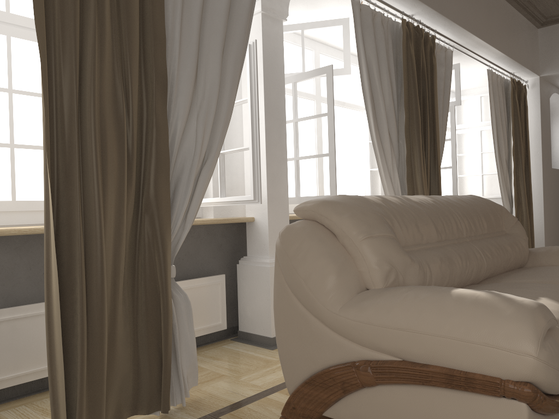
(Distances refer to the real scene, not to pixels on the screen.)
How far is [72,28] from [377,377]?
1591 mm

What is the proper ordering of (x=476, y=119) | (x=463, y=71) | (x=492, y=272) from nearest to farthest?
(x=492, y=272)
(x=463, y=71)
(x=476, y=119)

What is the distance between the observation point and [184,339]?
211 centimetres

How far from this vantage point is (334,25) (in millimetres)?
3538

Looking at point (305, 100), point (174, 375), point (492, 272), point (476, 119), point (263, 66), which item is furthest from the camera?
point (476, 119)

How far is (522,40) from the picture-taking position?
5202mm

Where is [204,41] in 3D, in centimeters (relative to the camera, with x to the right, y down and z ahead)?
(-35, -79, 228)

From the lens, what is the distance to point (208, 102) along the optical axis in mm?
2231

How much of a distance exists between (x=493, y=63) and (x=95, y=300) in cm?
454

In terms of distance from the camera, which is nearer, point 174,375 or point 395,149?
point 174,375

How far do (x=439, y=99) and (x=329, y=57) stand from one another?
41.1 inches

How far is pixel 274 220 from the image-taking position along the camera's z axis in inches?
121

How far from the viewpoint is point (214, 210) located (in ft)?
10.5

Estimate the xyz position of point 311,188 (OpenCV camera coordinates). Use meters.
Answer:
(0.28, -0.18, 4.22)

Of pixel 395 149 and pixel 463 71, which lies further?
pixel 463 71

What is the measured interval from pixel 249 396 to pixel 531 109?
511cm

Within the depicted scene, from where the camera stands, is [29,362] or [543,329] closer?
[543,329]

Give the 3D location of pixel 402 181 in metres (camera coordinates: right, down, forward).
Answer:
(0.93, -0.21, 3.66)

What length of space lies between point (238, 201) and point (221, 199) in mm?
143

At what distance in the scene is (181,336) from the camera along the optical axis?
6.94 ft

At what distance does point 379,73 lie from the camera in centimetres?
332

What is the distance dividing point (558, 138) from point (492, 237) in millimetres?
4834

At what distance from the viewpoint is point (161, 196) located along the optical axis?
1.97 m
